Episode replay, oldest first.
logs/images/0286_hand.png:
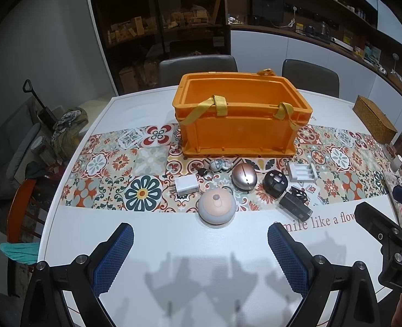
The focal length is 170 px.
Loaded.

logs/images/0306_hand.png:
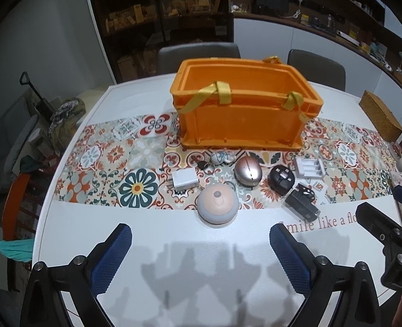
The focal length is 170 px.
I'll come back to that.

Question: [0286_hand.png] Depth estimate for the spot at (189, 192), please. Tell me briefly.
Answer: Maybe 0.344 m.

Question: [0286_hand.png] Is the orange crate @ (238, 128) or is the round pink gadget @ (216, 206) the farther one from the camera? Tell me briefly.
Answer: The orange crate is more distant.

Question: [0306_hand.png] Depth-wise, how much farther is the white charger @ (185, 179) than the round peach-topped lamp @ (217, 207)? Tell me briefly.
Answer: 0.046 m behind.

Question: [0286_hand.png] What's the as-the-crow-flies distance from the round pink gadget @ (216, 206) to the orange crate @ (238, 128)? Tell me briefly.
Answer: About 0.170 m.

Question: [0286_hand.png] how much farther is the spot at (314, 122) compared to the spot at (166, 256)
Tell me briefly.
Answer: The gap is 0.225 m.

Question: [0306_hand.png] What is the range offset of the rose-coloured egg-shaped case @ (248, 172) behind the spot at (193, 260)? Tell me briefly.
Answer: It's 0.060 m deeper.

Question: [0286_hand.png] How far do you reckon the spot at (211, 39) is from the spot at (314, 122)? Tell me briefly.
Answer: approx 1.196 m

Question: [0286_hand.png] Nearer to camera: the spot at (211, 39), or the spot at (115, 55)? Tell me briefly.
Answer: The spot at (115, 55) is the nearer one.

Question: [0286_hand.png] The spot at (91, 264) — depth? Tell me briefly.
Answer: Roughly 0.059 m from the viewpoint.

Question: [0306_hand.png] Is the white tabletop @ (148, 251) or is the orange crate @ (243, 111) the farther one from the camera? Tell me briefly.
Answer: That's the orange crate.

